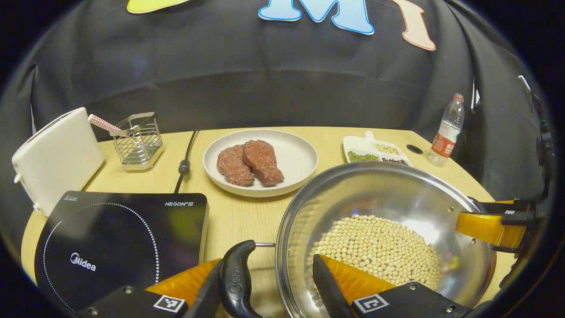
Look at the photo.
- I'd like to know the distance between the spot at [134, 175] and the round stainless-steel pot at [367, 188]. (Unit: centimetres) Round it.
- About 44 centimetres, straight-line.
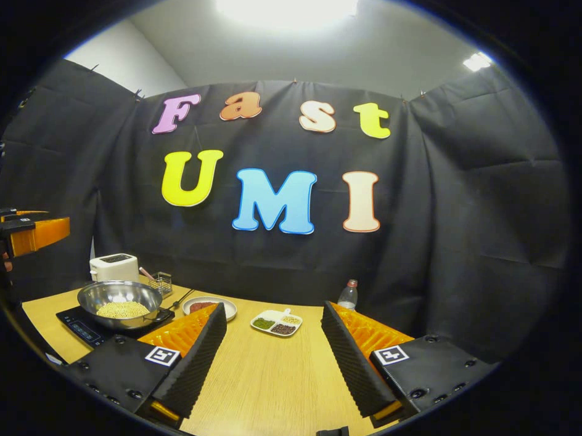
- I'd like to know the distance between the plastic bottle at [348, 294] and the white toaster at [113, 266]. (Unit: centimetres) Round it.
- About 86 centimetres, straight-line.
